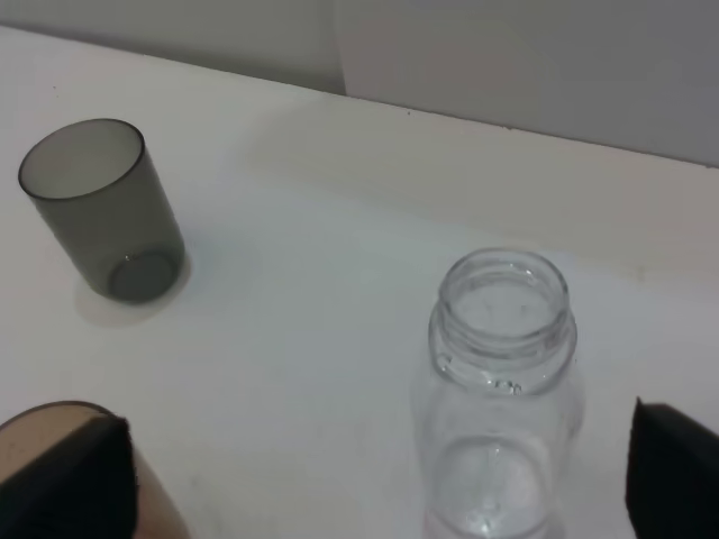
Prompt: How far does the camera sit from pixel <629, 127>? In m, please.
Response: 0.505 meters.

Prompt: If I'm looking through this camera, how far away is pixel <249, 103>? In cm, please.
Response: 59.9 centimeters.

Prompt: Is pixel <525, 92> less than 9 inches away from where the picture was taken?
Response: No.

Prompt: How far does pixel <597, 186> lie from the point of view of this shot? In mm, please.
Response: 508 millimeters.

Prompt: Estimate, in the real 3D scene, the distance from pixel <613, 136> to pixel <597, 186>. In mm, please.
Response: 42 millimeters.

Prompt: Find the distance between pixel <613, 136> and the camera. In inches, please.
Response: 20.3 inches.

